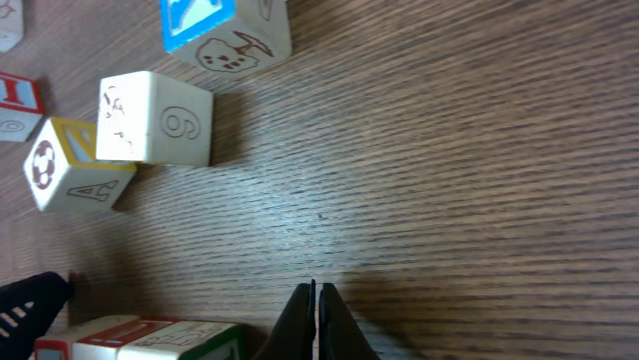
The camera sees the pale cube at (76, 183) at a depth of 14 cm.
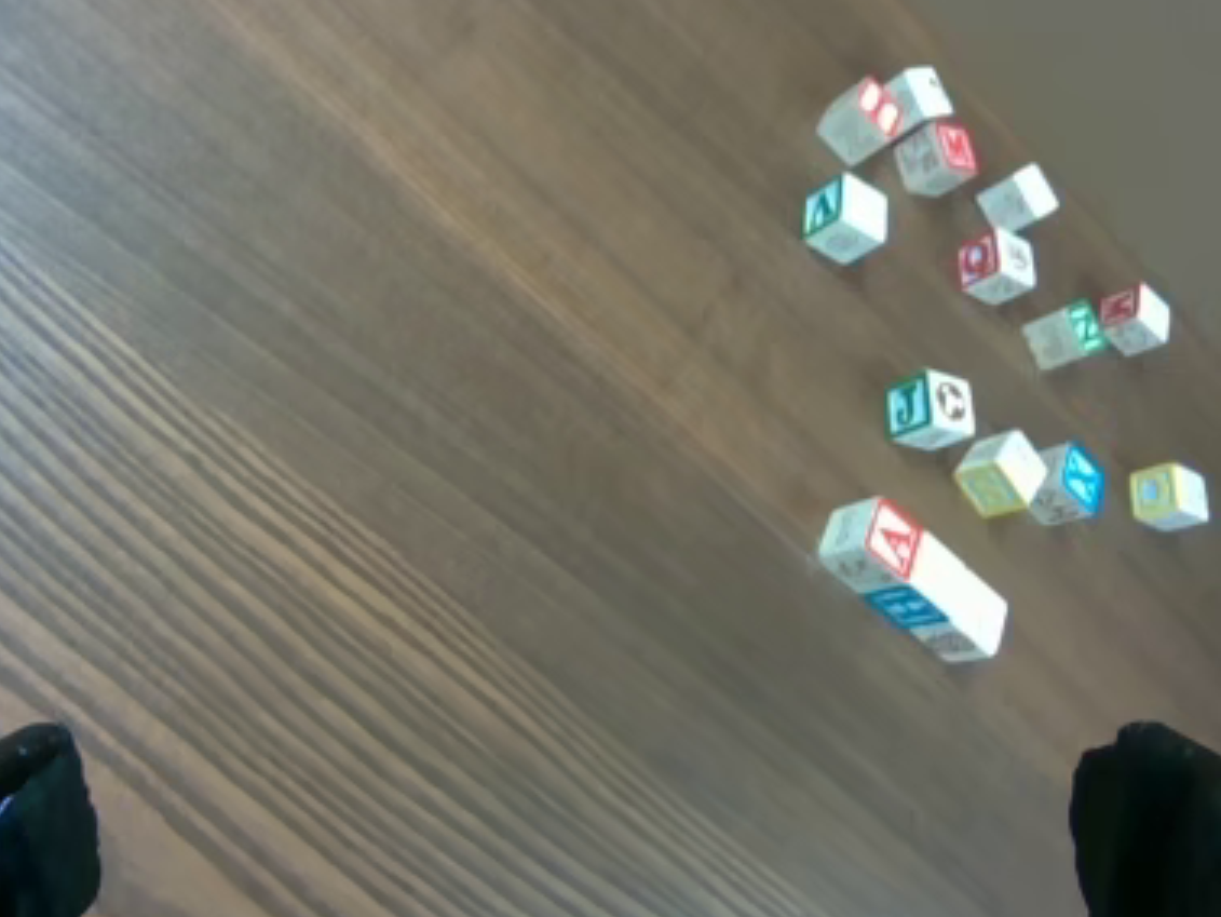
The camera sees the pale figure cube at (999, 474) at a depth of 53 cm.
